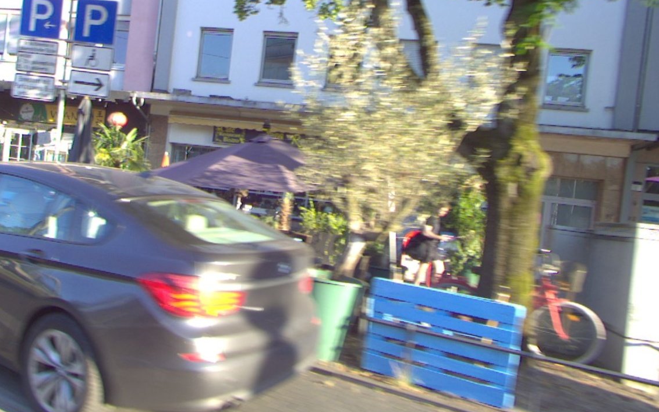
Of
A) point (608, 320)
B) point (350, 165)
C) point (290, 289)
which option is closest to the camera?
point (290, 289)

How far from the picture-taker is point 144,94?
16.9m

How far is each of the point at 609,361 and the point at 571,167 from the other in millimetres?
10495

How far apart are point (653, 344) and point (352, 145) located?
3554 millimetres

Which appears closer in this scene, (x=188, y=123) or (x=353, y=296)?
(x=353, y=296)

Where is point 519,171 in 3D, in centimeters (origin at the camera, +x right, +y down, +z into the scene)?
(179, -32, 587)

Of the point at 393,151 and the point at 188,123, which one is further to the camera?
the point at 188,123

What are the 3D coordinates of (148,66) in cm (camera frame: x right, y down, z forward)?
(-556, -412, 1697)

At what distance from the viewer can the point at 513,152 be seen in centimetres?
586

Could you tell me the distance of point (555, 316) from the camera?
6.32 metres

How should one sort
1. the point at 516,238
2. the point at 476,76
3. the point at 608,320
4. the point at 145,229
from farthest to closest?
the point at 608,320, the point at 516,238, the point at 476,76, the point at 145,229

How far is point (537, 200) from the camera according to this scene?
589 cm

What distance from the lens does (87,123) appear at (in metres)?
9.34

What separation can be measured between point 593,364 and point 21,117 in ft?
55.9

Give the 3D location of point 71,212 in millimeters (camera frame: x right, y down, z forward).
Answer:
(-1615, 42, 3412)

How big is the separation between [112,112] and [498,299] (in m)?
15.0

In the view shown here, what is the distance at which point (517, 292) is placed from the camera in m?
5.89

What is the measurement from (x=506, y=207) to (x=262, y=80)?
12.2 metres

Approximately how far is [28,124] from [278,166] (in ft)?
45.2

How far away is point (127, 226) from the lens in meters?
3.32

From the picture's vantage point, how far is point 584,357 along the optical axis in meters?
7.18

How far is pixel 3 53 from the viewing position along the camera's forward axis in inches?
688

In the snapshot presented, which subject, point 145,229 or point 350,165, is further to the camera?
point 350,165
